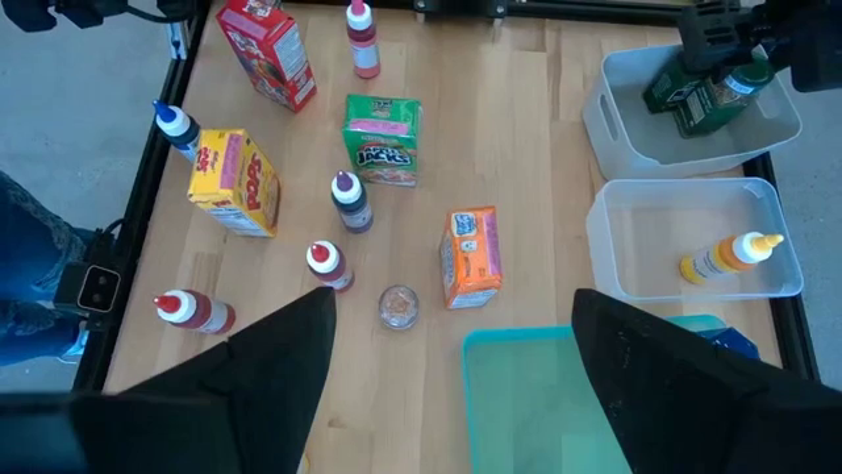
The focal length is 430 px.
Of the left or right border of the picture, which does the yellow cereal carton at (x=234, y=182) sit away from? right
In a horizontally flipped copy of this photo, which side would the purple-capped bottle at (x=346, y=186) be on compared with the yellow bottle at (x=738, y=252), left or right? right
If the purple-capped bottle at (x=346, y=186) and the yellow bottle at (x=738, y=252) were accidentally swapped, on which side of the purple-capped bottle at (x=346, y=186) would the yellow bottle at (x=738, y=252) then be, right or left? left
